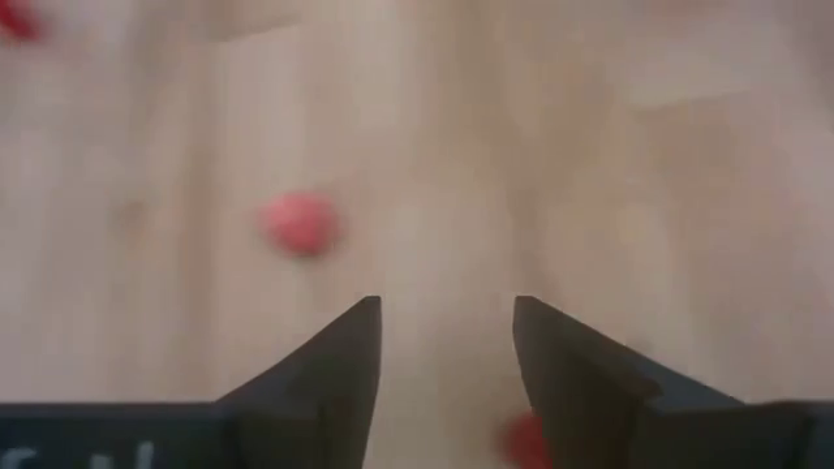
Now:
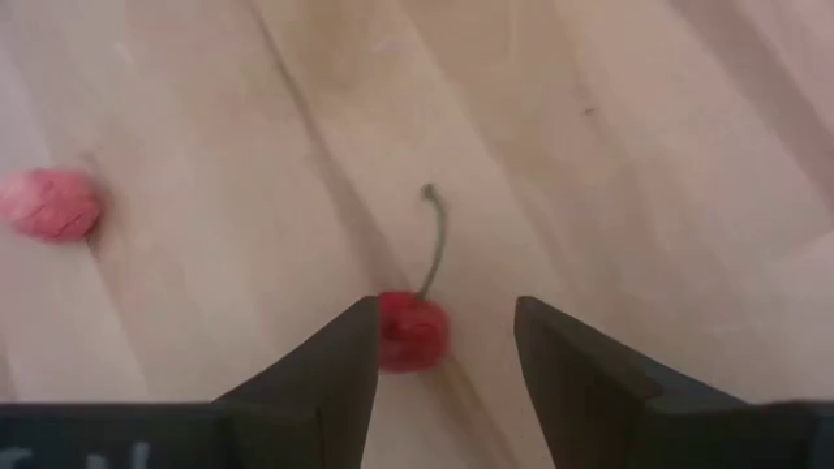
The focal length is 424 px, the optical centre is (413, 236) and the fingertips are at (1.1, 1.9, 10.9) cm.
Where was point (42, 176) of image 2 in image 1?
[297, 198]
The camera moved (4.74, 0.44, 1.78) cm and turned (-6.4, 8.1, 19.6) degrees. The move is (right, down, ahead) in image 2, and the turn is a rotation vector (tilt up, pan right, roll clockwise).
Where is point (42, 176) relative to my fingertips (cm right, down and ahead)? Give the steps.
Same point in image 1: (297, 198)
Lens distortion: small
Without the rotation = (297, 198) rotated by (6.4, -8.1, -19.6) degrees = (214, 202)
Disparity in x = 214 - 42 = 172 px
Pixels from centre = 214 - 413 = -199 px
Depth = (focal length * move right - pixels from centre * move ahead) / disparity = (424 * 4.74 - (-199) * 1.78) / 172 = (2009.76 - (-354.22)) / 172 = 2363.98 / 172 = 13.7 cm
Right of the camera ≈ -12.2 cm
Down from the camera ≈ -2.0 cm
Offset = (right, down, depth) - fingertips = (-12.2, -2.0, 13.7) - (1.1, 1.9, 10.9) = (-13.3, -3.9, 2.8) cm
If I closed now, would that point be between the fingertips? no
